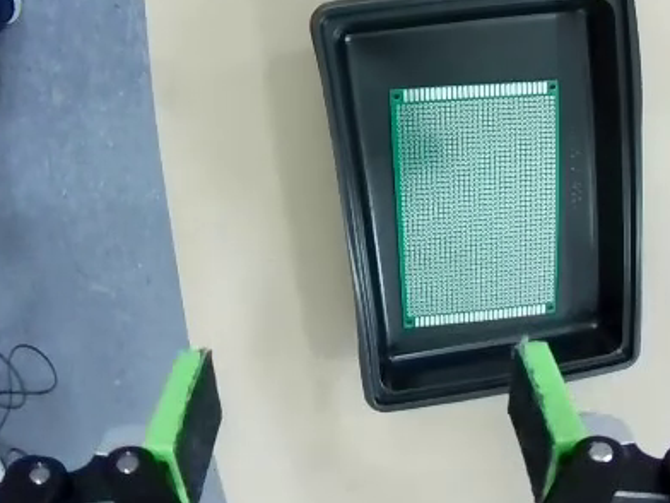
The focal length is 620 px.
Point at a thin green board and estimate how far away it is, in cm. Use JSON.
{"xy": [476, 149], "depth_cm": 28.3}
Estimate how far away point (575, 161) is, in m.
0.286
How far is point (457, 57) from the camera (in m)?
0.272
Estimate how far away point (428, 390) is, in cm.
28.8
